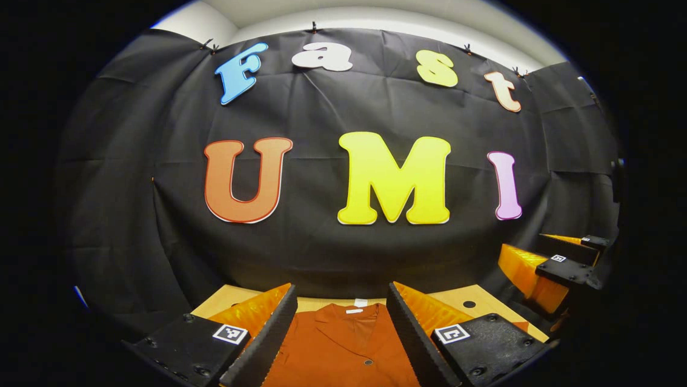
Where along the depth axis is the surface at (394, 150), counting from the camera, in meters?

Roughly 0.543 m

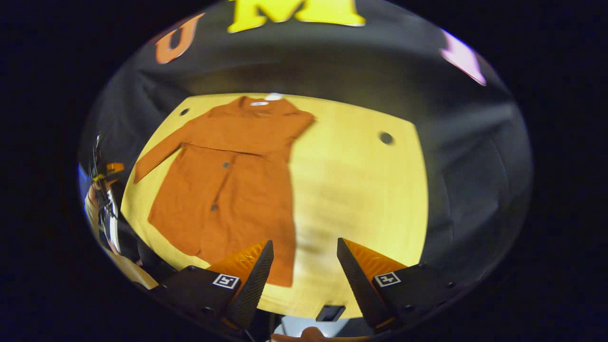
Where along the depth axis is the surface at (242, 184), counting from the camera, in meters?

Roughly 0.347 m

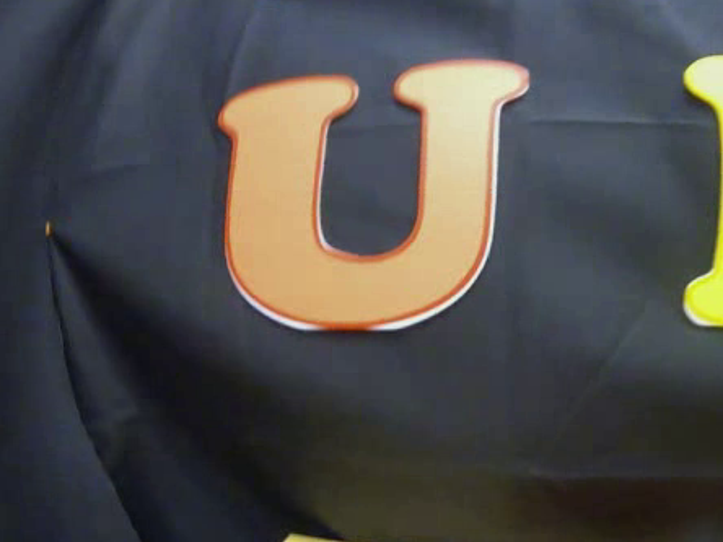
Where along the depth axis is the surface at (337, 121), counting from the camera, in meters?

Roughly 0.340 m

